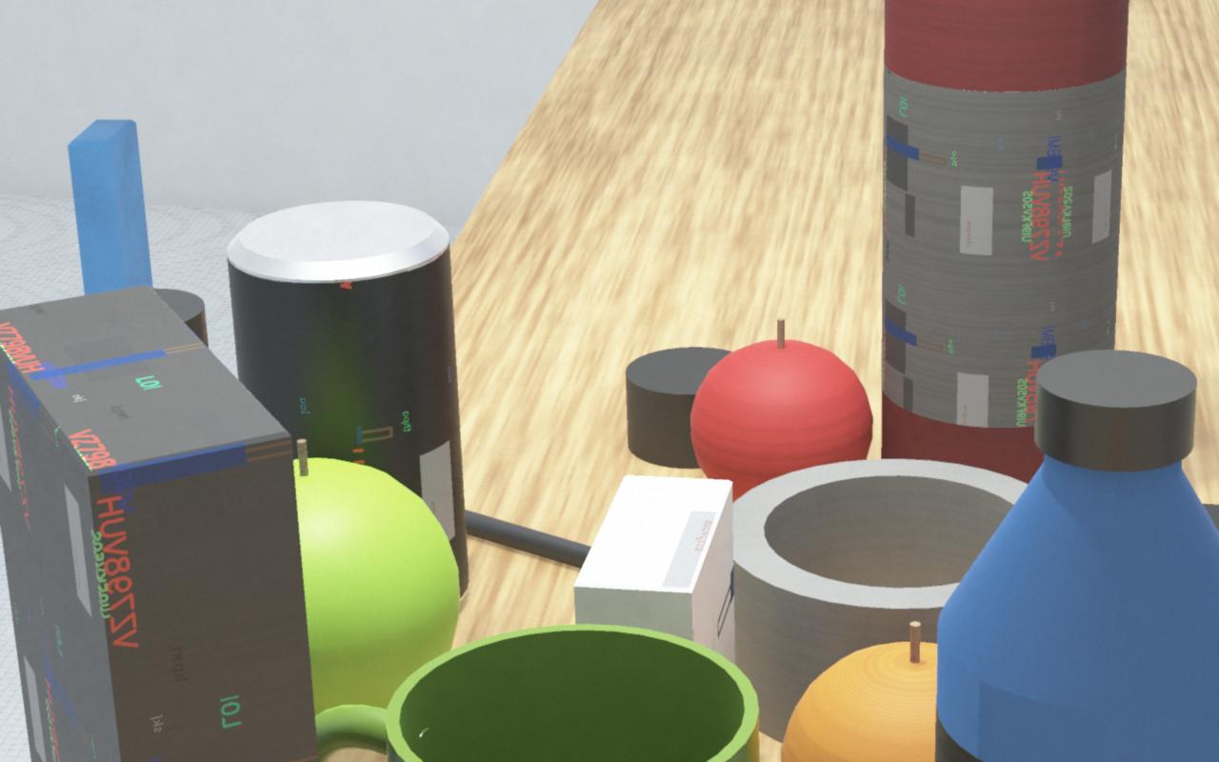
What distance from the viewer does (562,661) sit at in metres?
0.593

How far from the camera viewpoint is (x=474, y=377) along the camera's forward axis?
984 mm

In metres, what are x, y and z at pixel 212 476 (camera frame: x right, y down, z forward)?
(-0.069, 0.017, 0.445)

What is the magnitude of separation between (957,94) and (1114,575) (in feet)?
1.071

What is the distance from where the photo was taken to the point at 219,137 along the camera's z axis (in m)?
3.491

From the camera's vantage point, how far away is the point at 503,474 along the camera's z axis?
896 millimetres

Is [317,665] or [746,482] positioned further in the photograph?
[746,482]

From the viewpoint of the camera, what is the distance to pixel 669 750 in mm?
595

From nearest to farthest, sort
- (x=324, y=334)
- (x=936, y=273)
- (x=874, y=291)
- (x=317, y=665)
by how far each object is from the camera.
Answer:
(x=317, y=665), (x=324, y=334), (x=936, y=273), (x=874, y=291)

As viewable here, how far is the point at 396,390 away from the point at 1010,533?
292mm

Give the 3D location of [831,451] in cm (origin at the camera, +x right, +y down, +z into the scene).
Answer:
(7.2, 2.3, 83.0)

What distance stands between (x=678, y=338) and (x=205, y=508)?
22.82 inches

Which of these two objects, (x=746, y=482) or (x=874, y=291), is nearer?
(x=746, y=482)

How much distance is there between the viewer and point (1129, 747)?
48.0 centimetres

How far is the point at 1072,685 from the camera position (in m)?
0.479

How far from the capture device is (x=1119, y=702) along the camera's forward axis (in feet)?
1.565

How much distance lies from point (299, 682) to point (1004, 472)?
1.321 ft

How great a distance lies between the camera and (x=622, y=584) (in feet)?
2.047

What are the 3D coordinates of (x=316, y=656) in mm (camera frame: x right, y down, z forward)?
(-78, 74, 685)

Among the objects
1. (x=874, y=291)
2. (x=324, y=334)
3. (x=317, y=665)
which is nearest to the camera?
(x=317, y=665)

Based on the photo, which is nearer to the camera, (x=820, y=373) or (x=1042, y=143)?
(x=1042, y=143)

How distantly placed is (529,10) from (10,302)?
75.0 cm

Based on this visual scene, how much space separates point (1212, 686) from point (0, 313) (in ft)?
0.808
